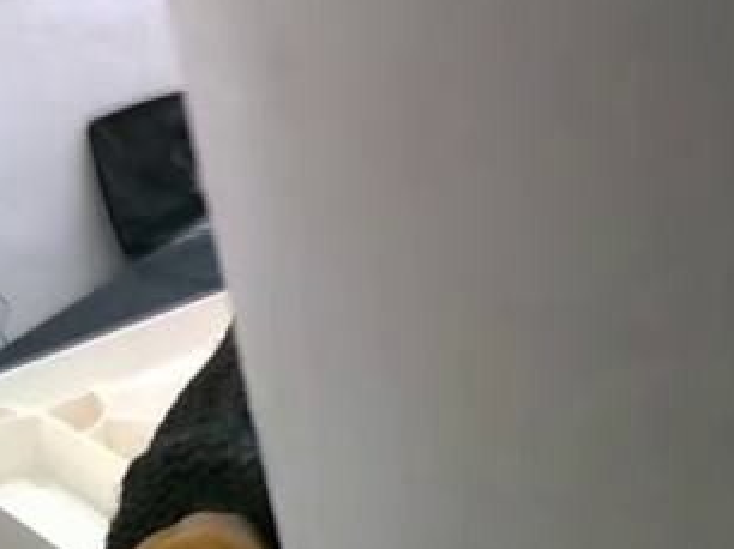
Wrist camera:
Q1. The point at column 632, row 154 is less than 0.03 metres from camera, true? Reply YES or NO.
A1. NO

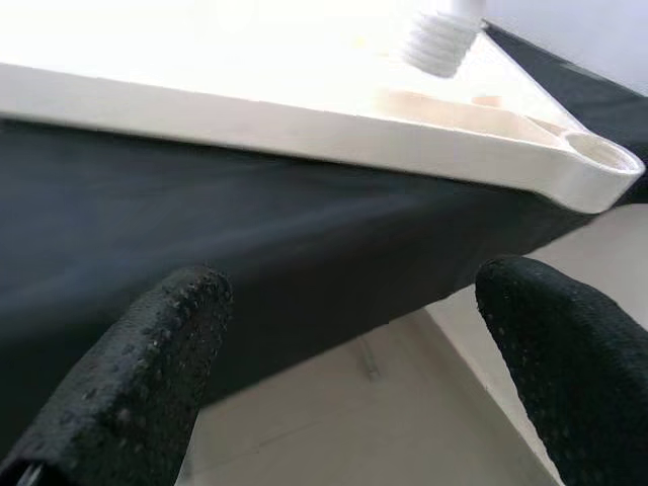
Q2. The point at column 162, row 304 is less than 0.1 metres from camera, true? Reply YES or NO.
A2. YES

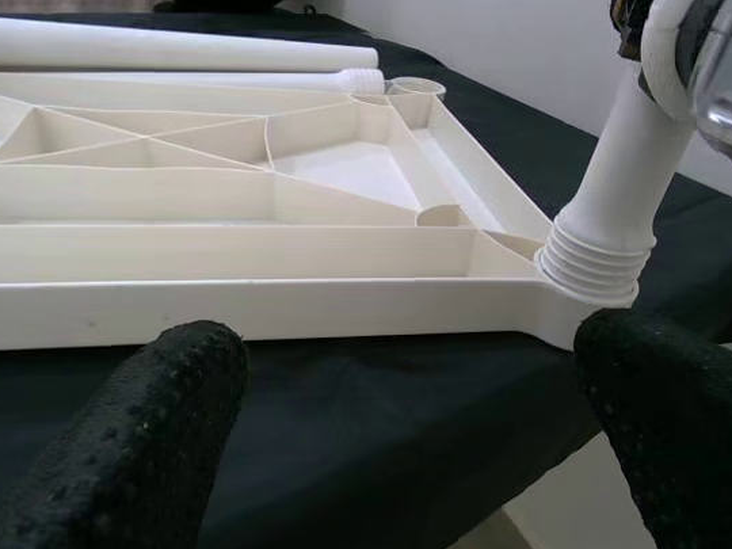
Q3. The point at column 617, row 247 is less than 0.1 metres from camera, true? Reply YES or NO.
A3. NO

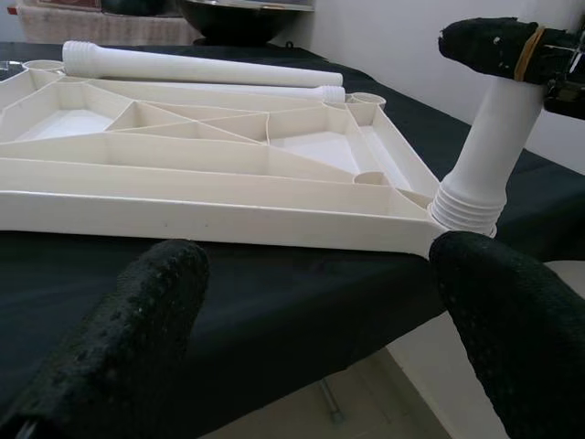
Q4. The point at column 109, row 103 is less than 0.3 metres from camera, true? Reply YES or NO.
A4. NO

